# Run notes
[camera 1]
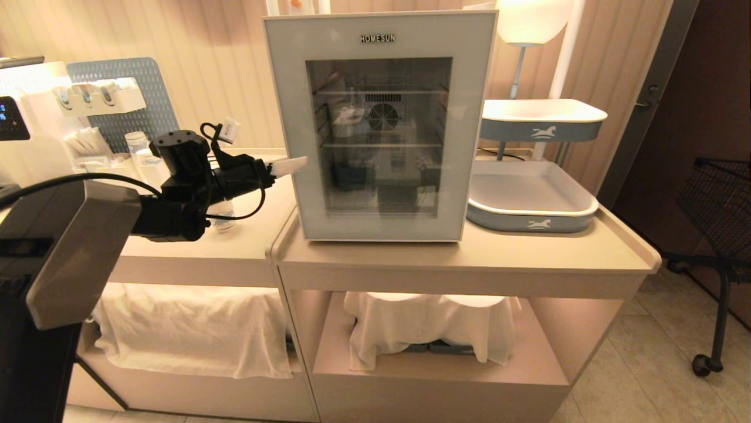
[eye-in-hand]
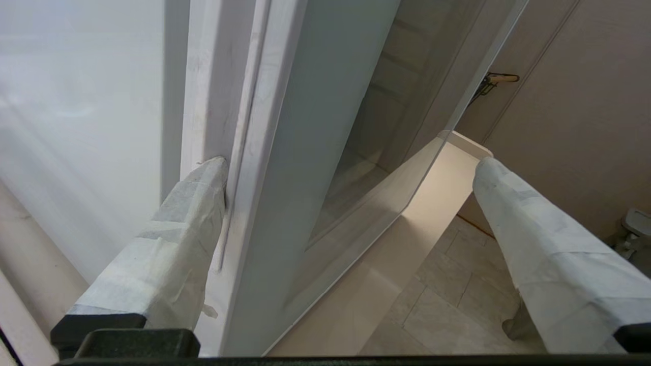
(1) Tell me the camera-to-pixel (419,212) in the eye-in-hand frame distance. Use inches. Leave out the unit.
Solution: 21.5
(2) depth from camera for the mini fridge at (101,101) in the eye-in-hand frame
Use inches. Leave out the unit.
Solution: 6.6
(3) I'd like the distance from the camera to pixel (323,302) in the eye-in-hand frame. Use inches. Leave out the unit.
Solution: 14.0
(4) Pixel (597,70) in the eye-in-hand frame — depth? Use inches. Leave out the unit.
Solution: 58.5
